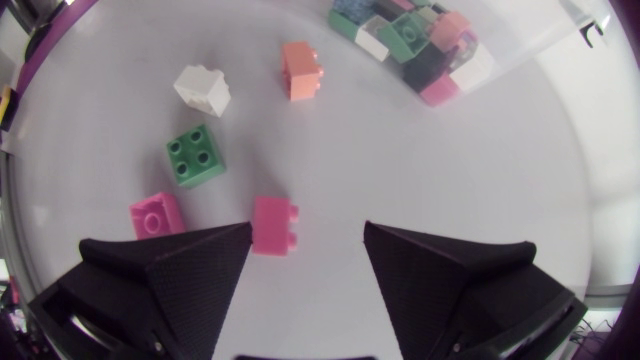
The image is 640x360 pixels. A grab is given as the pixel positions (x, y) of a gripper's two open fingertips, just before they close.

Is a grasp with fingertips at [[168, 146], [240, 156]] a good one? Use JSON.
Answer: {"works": true}

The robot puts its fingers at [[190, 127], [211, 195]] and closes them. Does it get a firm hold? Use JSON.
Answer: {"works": true}

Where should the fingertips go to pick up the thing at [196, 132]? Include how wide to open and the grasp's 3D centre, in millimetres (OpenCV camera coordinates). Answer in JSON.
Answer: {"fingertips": [[168, 175], [233, 143]], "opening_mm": 54, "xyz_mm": [-77, -6, 144]}

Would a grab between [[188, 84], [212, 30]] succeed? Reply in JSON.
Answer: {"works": false, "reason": "finger_hits_object"}

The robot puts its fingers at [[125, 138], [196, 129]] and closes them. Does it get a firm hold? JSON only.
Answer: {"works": false, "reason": "misses"}

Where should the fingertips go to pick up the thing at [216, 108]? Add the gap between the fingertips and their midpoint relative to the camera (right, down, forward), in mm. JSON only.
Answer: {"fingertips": [[171, 86], [250, 109]], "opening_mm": 75, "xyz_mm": [-78, -54, 152]}

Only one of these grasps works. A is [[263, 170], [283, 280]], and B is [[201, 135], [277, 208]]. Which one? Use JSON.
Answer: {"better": "A", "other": "finger_hits_object"}

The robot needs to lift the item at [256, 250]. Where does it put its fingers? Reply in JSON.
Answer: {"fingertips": [[241, 223], [313, 228]]}

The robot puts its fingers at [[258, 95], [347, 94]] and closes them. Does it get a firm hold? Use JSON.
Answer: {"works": true}

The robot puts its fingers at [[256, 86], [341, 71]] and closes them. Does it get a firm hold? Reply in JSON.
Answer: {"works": true}

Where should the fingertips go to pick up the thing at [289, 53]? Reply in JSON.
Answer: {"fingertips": [[270, 82], [328, 73]]}

